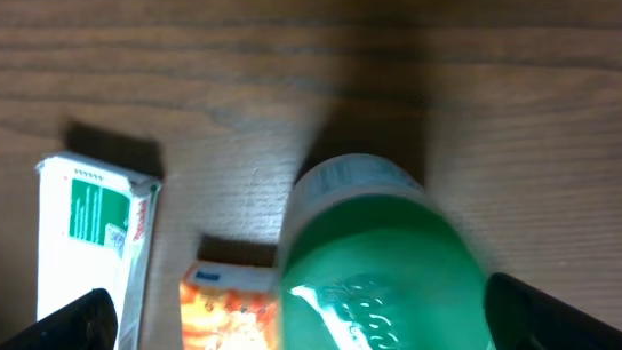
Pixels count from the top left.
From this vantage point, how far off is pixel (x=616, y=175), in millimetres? Its depth is about 173 millimetres.
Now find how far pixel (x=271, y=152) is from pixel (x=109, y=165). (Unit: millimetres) It's about 82 millimetres.
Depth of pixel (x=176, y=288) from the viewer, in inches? Around 8.2 inches.
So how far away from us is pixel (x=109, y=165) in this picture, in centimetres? 18.1 centimetres from the camera.
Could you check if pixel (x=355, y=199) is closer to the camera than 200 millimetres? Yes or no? Yes
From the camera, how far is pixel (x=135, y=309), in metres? About 0.201 metres from the camera.
